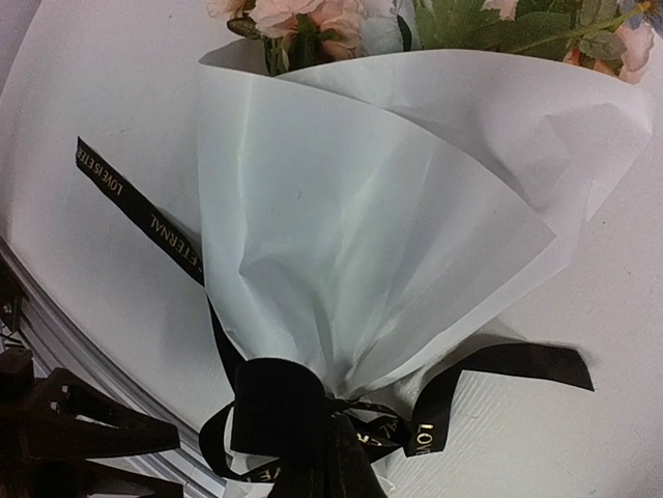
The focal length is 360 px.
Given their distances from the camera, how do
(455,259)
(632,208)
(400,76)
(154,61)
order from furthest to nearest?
1. (154,61)
2. (632,208)
3. (455,259)
4. (400,76)

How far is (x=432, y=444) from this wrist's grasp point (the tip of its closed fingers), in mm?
151

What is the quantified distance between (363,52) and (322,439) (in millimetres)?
206

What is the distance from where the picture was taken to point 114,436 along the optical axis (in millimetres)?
127

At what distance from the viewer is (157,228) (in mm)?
279

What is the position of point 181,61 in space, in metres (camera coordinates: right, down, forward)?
(-0.124, -0.164, 0.265)

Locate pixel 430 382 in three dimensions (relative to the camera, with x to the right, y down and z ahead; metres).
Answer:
(0.071, 0.089, 0.221)

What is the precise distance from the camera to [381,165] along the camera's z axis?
0.143 metres

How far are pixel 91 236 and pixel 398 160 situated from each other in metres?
0.309

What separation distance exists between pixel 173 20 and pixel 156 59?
4.2 cm

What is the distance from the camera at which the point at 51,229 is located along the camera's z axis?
1.068 feet

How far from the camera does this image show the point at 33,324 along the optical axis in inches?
13.12

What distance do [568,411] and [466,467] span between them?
0.087 metres

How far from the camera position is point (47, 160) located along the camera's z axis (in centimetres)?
32.5

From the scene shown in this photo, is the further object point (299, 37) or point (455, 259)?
point (299, 37)

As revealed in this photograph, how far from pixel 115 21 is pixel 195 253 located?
283mm

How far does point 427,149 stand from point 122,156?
0.277 meters

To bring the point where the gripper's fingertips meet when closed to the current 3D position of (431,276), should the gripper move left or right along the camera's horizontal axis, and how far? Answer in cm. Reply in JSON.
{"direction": "right", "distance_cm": 4.6}

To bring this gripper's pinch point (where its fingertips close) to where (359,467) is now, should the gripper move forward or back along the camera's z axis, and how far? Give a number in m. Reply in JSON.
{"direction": "back", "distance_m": 0.028}

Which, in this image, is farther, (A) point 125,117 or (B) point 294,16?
(A) point 125,117

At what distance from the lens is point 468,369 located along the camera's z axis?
0.220 m

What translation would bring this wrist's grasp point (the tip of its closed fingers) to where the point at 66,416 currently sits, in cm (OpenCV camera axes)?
(-11.5, 2.2, 2.2)

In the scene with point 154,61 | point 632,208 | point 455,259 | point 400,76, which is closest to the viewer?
point 400,76

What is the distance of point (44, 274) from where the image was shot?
33.5 centimetres

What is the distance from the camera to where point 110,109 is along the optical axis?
291 millimetres

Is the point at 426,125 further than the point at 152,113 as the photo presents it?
No

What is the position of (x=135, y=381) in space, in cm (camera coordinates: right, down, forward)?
(-18.5, 12.9, 30.1)
